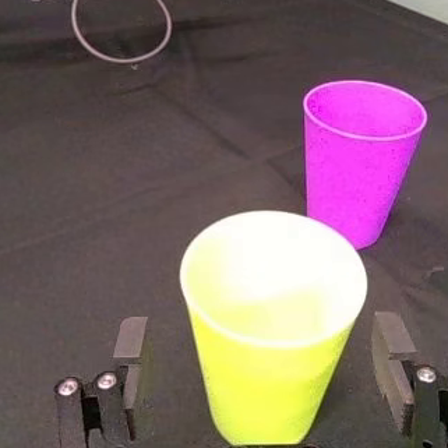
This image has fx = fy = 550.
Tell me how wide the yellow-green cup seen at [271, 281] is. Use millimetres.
57 mm.
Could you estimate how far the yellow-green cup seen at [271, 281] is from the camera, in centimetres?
21.9 cm.
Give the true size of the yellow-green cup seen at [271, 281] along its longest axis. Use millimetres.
87 mm.
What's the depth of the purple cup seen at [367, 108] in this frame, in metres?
0.314 m.
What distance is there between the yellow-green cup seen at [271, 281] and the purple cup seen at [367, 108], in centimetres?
13.8 cm.
